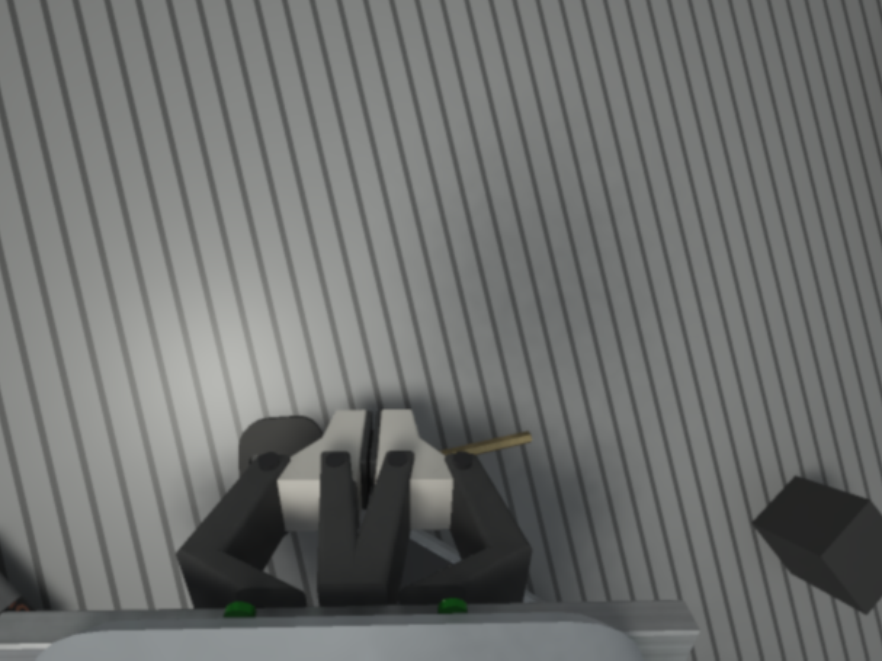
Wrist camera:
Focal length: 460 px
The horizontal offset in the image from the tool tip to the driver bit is 3.6 centimetres right.
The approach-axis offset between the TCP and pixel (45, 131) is 4.5 centimetres.
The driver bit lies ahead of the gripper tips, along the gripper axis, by 1.2 centimetres.
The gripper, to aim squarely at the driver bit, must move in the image down.
